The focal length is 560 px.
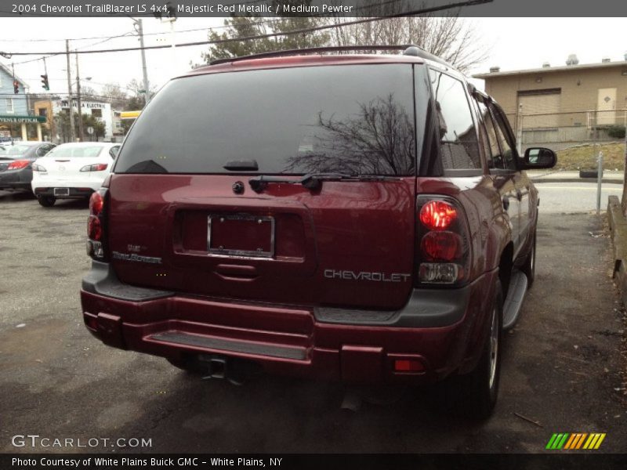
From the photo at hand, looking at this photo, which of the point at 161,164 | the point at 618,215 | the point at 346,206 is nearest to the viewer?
the point at 346,206

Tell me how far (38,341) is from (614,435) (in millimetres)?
3940

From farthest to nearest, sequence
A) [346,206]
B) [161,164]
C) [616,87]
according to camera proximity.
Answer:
[616,87] → [161,164] → [346,206]

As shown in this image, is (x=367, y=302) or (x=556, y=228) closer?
(x=367, y=302)

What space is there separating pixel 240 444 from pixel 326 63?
1.91m

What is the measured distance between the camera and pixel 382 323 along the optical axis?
2232 mm

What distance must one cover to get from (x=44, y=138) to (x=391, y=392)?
239ft

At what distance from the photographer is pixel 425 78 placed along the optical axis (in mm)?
2436

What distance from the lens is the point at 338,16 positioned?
23.0m

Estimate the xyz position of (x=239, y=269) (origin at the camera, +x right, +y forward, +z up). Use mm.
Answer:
(-330, 2479, -152)

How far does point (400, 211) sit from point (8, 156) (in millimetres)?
14272

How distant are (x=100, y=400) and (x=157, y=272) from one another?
113 cm

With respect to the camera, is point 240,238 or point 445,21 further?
point 445,21

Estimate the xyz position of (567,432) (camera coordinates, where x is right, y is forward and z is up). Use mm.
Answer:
(1313, 2867, -1021)

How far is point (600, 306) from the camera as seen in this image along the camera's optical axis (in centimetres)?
502

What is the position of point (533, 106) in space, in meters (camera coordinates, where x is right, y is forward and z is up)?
(13.53, 34.19, 7.93)

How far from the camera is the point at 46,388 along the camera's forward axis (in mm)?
3461

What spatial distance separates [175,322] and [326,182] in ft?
3.26

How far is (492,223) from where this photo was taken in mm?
2756

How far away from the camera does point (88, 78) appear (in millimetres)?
45625

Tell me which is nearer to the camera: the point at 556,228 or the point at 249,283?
the point at 249,283

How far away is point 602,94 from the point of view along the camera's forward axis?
32625 mm

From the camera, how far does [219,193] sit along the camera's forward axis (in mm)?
2494
